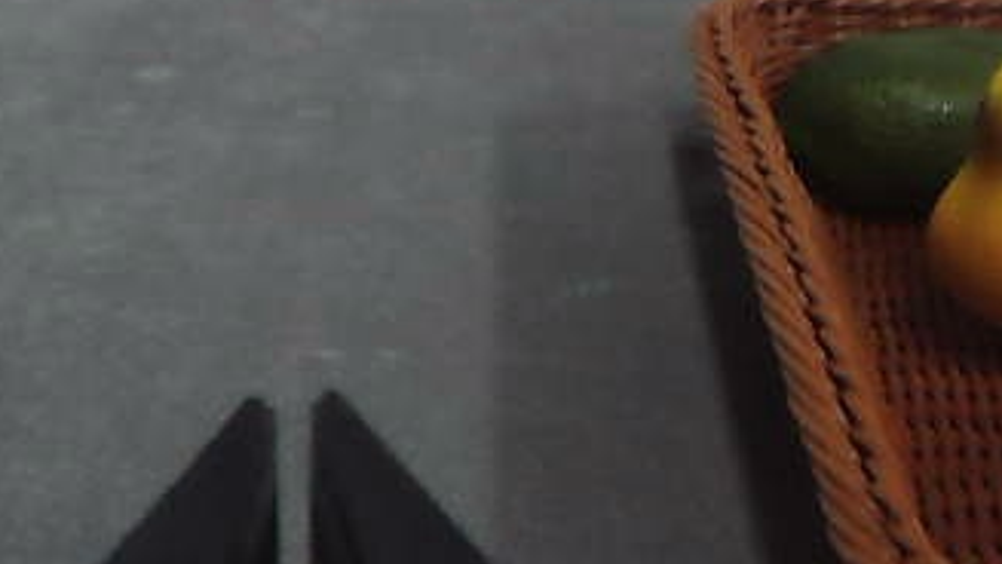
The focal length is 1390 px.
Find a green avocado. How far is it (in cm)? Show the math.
Location: (874, 114)
Opposite edges: (827, 202), (931, 28)
Span in the image = √((931 - 827)² + (202 - 28)²) = 203 px
Real span ≈ 6.0 cm
Distance = focal length × real span / span in the image = 1390 × 6.0 / 203 = 41.1 cm
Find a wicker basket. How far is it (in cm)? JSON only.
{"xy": [985, 461], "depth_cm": 32.4}
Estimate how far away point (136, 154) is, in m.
0.509
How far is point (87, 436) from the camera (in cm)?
36.2
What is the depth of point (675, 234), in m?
0.442
